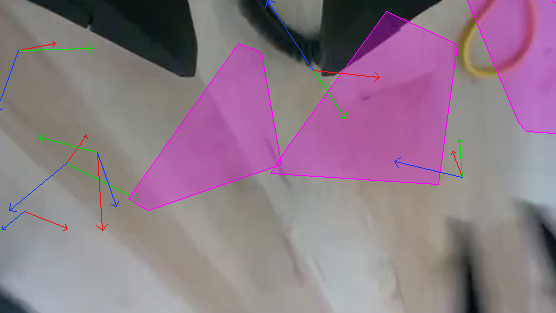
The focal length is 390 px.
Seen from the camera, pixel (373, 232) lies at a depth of 22 centimeters.
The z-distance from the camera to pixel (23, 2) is 12 centimeters.
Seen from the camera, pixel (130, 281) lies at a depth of 22 centimeters.
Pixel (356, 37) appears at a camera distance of 8 centimeters.
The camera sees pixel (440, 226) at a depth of 23 centimeters.
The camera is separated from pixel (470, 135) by 19 centimeters.
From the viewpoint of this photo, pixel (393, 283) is 26 centimeters away.
